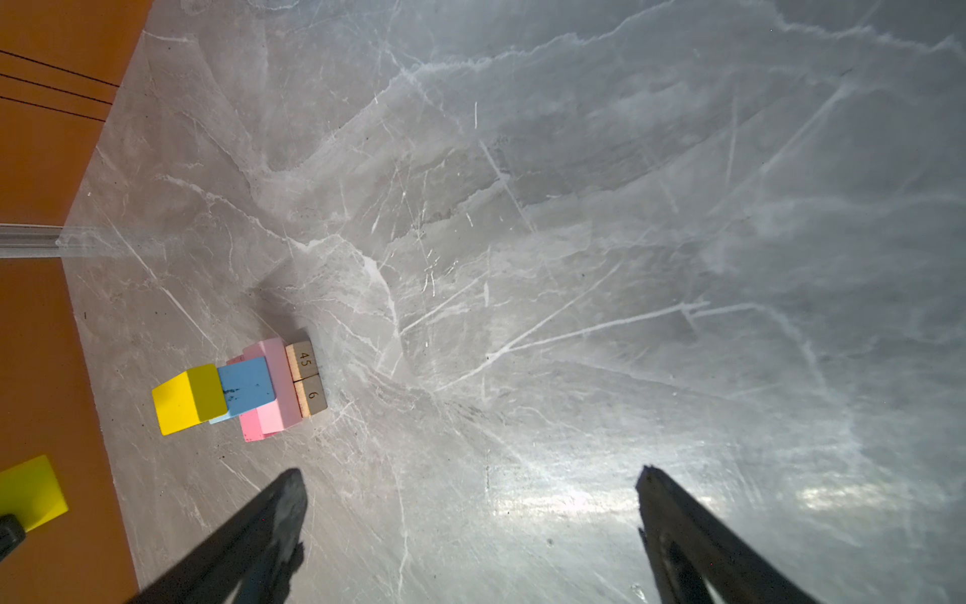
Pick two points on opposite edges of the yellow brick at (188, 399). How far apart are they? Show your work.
Physical span ≈ 2.9 cm
Edges: (180, 374), (197, 424)
Span in pixels = √((197 − 180)² + (424 − 374)²) = 53 px
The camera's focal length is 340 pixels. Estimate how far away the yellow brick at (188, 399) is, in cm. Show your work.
Depth = focal length × physical span ÷ span in pixels = 340 × 2.9 ÷ 53 = 18.6 cm
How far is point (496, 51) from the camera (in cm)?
16.0
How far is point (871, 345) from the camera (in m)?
0.107
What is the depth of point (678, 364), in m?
0.134
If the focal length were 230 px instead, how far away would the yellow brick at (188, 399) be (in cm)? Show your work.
Depth = focal length × physical span ÷ span in pixels = 230 × 2.9 ÷ 53 = 12.6 cm
